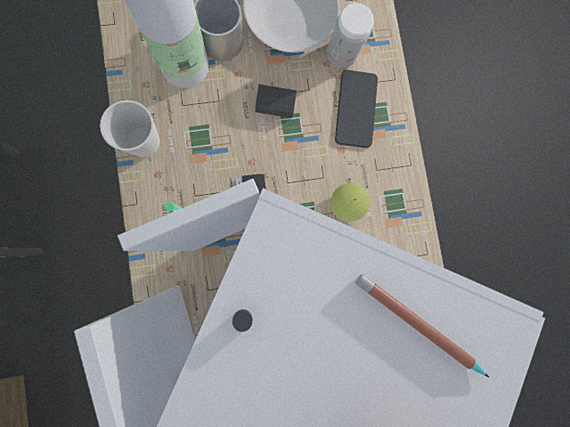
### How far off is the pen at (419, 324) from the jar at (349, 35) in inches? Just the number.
19.6

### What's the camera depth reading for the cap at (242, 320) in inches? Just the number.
12.4

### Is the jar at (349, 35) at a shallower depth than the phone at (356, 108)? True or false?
True

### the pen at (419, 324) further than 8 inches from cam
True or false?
True

